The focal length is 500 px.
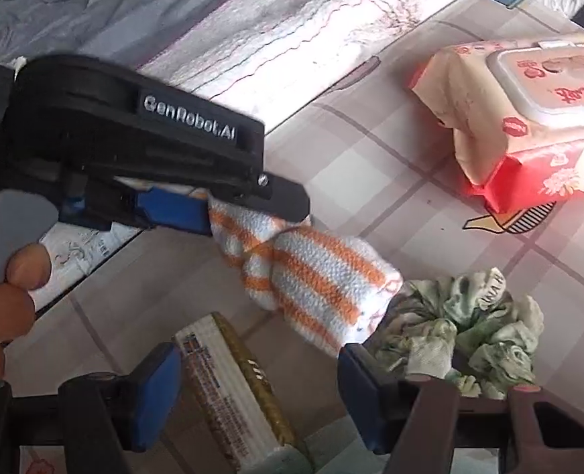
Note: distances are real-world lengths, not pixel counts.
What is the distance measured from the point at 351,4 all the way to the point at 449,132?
133 millimetres

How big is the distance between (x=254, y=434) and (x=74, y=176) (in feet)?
0.381

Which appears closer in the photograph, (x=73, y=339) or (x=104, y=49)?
(x=73, y=339)

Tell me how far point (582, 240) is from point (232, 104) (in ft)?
0.778

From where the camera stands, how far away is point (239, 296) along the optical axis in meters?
0.285

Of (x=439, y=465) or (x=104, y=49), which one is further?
(x=104, y=49)

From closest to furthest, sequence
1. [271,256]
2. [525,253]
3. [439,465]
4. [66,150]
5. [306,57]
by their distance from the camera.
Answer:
[439,465]
[66,150]
[271,256]
[525,253]
[306,57]

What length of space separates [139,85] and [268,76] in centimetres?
20.9

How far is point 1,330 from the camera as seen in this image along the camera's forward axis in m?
0.150

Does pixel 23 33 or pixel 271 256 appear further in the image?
pixel 23 33

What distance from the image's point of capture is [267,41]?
13.45 inches

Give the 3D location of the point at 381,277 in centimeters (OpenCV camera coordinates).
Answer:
(3.6, 1.6, 20.1)

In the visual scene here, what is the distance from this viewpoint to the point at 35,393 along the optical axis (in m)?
0.269

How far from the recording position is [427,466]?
0.064 m

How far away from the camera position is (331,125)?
34.9 cm

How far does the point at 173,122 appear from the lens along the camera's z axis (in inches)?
5.86

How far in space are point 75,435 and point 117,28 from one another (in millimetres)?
452

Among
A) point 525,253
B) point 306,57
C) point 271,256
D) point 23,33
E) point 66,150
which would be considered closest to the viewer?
point 66,150

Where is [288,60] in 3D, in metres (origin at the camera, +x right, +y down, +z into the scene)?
(-0.001, -0.125, 0.341)

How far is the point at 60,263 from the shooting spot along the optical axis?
0.955ft

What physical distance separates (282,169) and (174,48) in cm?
16.4

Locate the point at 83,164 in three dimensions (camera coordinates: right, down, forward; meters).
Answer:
(-0.068, -0.024, 0.153)

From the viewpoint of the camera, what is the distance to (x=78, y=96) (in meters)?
0.127
